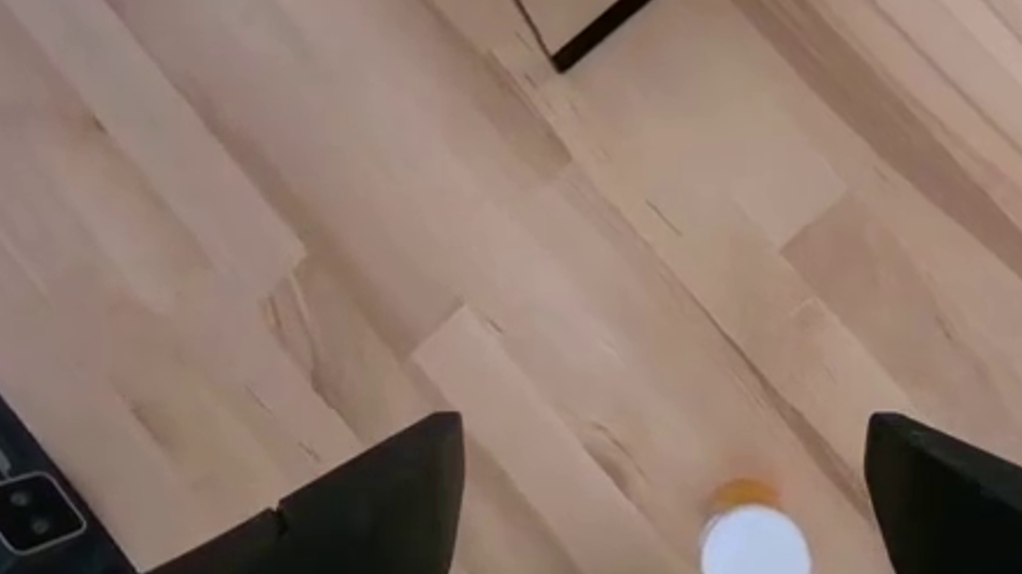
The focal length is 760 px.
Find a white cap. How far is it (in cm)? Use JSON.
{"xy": [756, 549], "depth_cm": 31.3}
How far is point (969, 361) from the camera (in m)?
0.366
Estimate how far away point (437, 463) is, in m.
0.091
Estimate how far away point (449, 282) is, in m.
0.398
